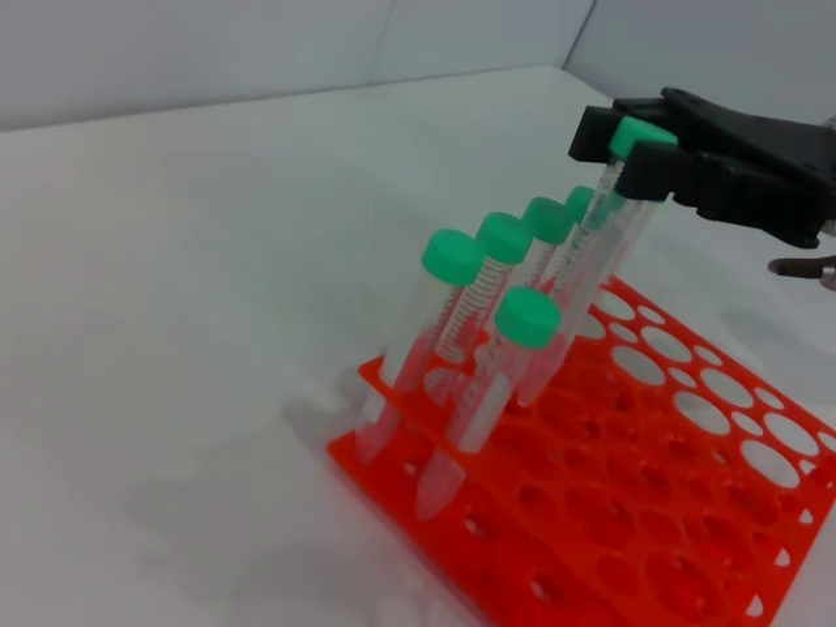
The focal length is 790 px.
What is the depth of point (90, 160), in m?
0.45
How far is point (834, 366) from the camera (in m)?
0.59
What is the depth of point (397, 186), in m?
0.56
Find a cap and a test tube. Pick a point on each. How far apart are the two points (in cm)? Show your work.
Cap: pixel (527, 316), depth ≈ 26.1 cm
Test tube: pixel (453, 257), depth ≈ 27.3 cm
Gap in the image plane ≈ 3.1 cm
Depth gap = 27.3 - 26.1 = 1.2 cm
Total distance = √(gap in the image plane² + depth gap²) = √(3.1² + 1.2²) = 3.3 cm
